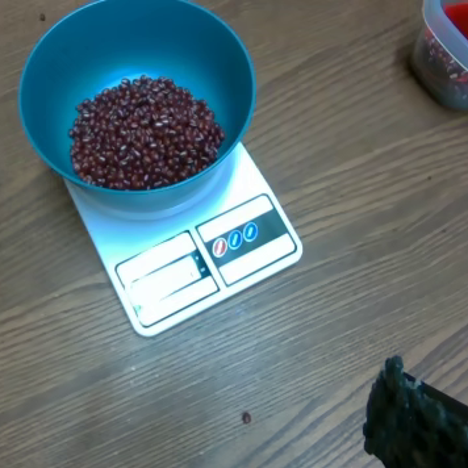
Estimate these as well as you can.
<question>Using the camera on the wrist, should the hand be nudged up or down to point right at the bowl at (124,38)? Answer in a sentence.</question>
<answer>Seen from the hand camera, aiming at the bowl calls for a shift up.</answer>
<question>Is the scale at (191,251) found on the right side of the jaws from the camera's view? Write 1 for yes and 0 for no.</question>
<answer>1</answer>
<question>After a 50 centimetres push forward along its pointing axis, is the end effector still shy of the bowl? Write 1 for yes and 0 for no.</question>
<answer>0</answer>
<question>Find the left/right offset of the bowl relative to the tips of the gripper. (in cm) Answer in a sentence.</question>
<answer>The left-right offset of the bowl with respect to the end effector is 4.1 centimetres to the left.</answer>
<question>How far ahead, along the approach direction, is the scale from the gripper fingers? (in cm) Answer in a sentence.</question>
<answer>Looking down the gripper's axis, the fingertips are behind the scale by 23.7 centimetres.</answer>
